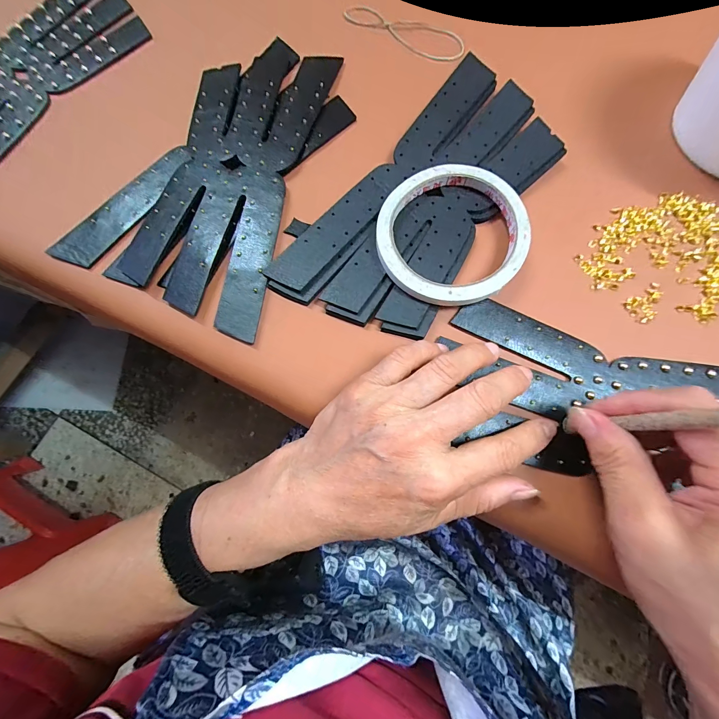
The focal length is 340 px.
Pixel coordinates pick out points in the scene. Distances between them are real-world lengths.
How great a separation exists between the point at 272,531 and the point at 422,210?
21.2cm

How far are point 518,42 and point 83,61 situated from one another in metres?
0.336

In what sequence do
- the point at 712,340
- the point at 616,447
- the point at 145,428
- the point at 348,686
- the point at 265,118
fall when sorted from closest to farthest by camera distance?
the point at 616,447 → the point at 348,686 → the point at 712,340 → the point at 265,118 → the point at 145,428

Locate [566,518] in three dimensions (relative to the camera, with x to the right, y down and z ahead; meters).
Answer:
(0.111, 0.086, 0.181)

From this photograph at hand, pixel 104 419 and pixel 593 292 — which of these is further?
pixel 104 419

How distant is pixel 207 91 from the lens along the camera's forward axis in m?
0.249

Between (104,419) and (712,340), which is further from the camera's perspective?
(104,419)

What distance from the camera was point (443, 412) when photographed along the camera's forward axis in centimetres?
15.9

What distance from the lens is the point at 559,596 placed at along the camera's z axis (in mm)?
349

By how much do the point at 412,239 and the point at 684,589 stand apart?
0.673ft

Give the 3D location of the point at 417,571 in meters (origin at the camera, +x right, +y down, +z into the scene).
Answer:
(0.046, 0.169, 0.267)

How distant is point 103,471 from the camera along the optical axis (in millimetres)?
980

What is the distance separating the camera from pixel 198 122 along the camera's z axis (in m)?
0.243

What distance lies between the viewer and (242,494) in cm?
18.7

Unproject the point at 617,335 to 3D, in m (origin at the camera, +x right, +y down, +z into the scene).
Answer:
(0.160, -0.015, 0.208)

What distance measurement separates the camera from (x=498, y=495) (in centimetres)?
16.9

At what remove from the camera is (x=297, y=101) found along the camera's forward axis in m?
0.244

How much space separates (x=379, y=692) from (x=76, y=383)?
1532 mm

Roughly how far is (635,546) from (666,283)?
0.565 ft

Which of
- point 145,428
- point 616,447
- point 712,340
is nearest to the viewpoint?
point 616,447

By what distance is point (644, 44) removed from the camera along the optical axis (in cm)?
24.8

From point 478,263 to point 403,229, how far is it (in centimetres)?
5.3

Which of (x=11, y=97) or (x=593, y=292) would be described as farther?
(x=11, y=97)
